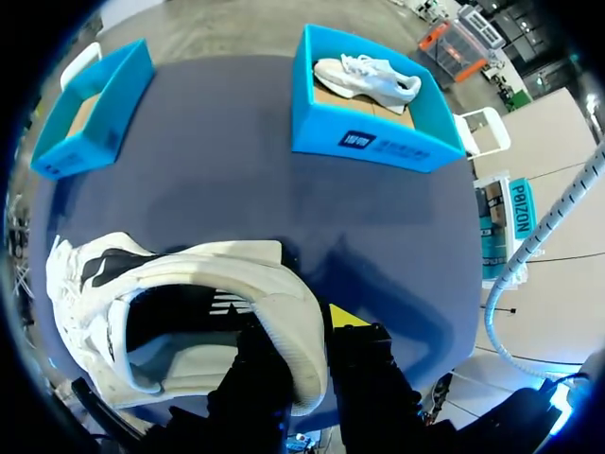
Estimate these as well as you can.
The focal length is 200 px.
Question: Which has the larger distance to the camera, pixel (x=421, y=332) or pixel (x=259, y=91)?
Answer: Pixel (x=421, y=332).

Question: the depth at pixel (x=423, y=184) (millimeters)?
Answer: Approximately 459 mm.

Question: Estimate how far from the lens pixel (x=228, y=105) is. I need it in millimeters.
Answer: Approximately 332 mm.

